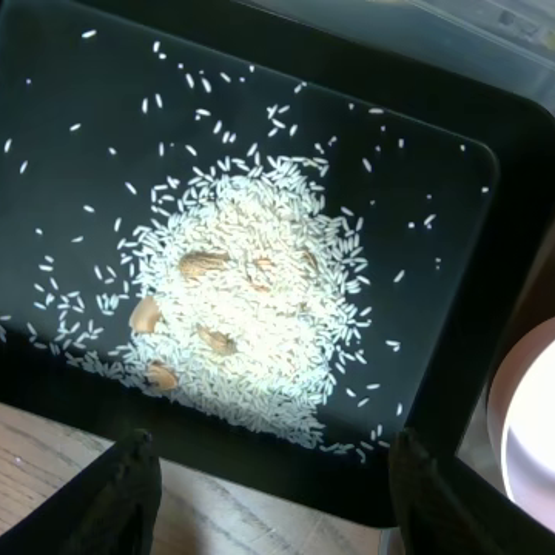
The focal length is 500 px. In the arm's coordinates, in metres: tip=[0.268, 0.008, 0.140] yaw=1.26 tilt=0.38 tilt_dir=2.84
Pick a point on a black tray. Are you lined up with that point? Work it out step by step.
Black tray: at (487, 168)
Where the gripper would land: (268, 328)
Gap right in the image ≈ 0.101 m
Gap up in the image ≈ 0.075 m
Image right, in the arm's axes = (cos(yaw), sin(yaw)) = (cos(1.26), sin(1.26)) = (0.306, 0.952)
Image up, in the arm's axes = (-sin(yaw), cos(yaw)) = (-0.952, 0.306)
Move = gap right · image right + gap up · image up = 0.101 · (0.306, 0.952) + 0.075 · (-0.952, 0.306) = (-0.040, 0.119) m
Goal = tip + move = (0.268, 0.008) + (-0.040, 0.119) = (0.228, 0.127) m
Length of the move = √((-0.040)² + 0.119²) = 0.126 m
Lined up (within 0.02 m)? 0.126 ≥ 0.02, so no
